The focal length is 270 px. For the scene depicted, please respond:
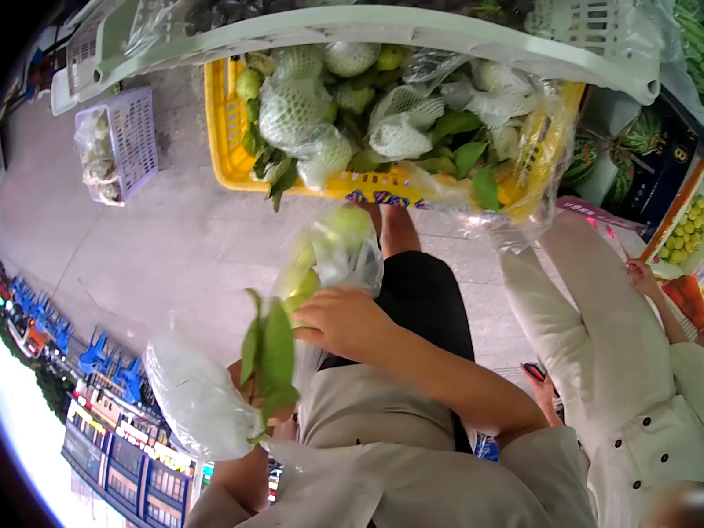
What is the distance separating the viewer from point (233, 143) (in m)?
0.46

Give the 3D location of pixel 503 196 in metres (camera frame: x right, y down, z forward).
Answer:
(0.294, -0.134, 0.461)

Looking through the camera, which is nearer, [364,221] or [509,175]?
[364,221]

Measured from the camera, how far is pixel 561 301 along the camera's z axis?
564 millimetres

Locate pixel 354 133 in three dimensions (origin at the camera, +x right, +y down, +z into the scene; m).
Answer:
(0.000, -0.246, 0.475)

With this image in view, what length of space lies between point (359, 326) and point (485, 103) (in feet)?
1.40

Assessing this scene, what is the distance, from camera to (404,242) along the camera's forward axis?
77.1 cm

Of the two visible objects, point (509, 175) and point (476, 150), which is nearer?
point (476, 150)

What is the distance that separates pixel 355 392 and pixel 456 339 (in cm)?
23.8

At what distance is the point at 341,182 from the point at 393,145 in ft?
0.38

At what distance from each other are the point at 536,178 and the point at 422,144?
0.698ft

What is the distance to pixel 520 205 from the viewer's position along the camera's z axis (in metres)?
0.40

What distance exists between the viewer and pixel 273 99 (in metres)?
0.31

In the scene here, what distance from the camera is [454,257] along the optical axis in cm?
127.8

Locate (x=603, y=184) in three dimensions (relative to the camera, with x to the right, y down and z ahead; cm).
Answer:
(61.6, -20.4, 43.5)

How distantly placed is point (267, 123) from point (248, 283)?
1287mm

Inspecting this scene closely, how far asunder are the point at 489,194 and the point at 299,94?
0.34 metres

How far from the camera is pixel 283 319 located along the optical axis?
195 millimetres

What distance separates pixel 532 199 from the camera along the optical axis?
39.4 cm

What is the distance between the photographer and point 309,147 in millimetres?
386
